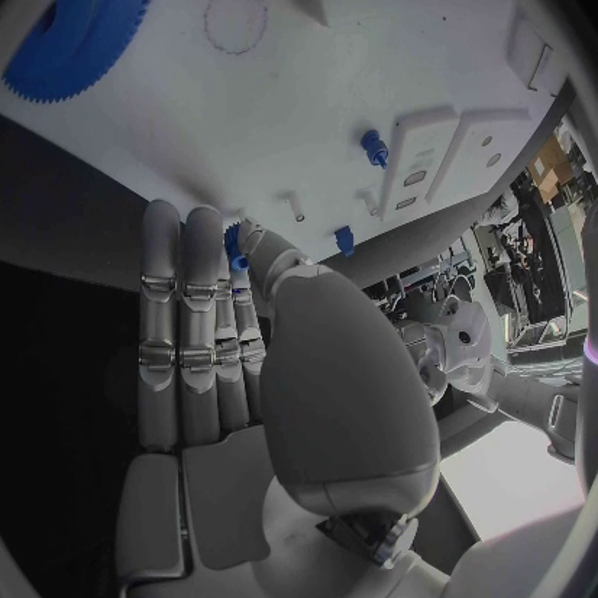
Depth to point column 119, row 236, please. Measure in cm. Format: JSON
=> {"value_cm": 10.3}
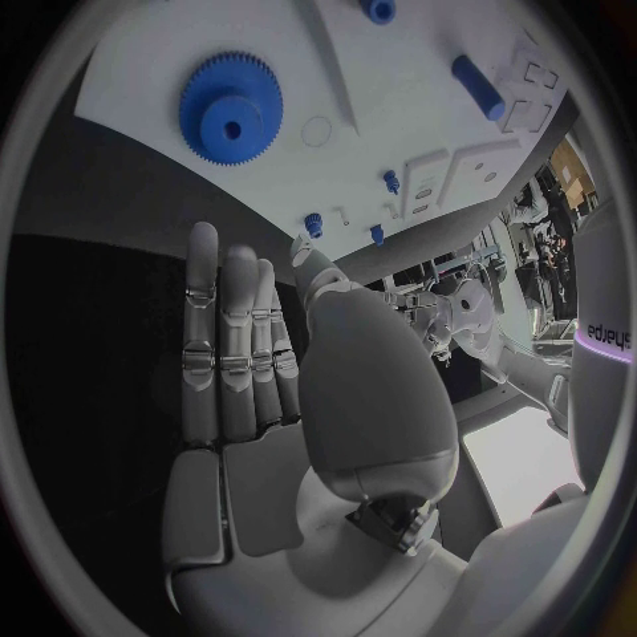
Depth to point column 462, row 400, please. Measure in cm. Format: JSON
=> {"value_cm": 215.8}
